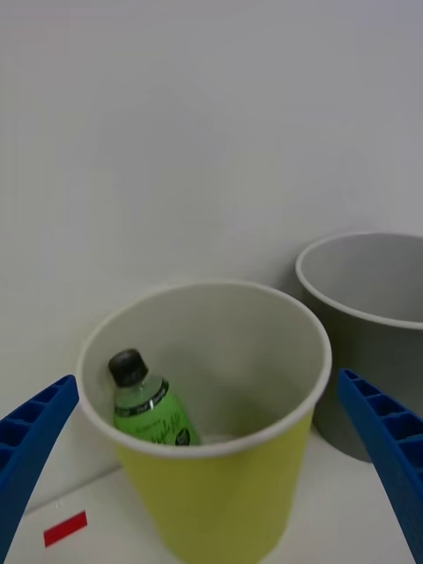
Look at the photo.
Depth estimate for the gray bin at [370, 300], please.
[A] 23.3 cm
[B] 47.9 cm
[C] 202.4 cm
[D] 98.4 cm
B
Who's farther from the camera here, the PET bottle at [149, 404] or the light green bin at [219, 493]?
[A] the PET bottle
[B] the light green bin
A
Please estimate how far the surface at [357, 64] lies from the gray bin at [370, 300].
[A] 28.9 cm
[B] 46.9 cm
A
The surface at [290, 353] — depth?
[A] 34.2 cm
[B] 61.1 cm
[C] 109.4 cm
A
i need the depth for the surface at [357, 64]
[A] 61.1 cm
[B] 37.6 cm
B
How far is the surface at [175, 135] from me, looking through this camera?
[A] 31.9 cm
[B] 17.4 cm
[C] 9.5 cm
A
